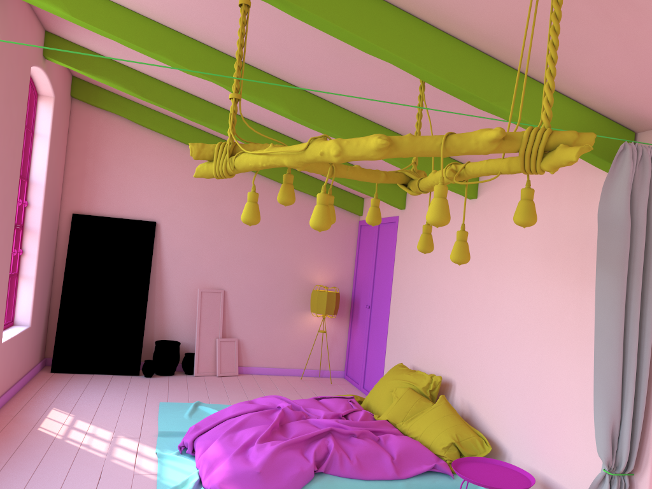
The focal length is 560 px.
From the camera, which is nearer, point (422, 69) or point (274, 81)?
point (422, 69)

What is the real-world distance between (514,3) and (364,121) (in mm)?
2547

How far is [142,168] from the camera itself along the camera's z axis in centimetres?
834

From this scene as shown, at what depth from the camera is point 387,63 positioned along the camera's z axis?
407 centimetres

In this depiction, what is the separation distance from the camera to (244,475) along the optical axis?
13.8ft

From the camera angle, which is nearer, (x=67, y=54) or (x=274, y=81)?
(x=274, y=81)

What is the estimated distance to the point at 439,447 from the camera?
16.0ft

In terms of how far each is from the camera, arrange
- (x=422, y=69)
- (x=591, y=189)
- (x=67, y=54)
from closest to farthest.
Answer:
(x=422, y=69)
(x=591, y=189)
(x=67, y=54)

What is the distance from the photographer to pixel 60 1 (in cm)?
465

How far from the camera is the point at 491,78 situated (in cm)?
345

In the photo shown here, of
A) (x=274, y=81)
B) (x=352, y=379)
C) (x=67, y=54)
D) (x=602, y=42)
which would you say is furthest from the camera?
(x=352, y=379)

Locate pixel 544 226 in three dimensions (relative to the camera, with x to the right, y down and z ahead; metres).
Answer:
(1.78, -0.20, 4.59)

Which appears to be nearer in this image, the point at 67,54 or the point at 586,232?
the point at 586,232

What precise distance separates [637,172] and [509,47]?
43.1 inches

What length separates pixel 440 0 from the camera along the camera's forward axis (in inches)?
121

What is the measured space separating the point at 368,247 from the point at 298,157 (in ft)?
20.3

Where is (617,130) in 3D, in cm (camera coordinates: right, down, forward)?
(191, -79, 370)

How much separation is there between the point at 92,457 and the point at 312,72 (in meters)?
3.79

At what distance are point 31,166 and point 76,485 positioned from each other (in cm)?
430

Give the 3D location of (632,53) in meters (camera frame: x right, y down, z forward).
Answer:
(1.59, -1.02, 2.93)

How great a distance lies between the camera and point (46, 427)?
5.50m

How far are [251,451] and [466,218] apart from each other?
3.12 m

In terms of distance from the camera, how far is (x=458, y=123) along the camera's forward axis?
15.3 feet
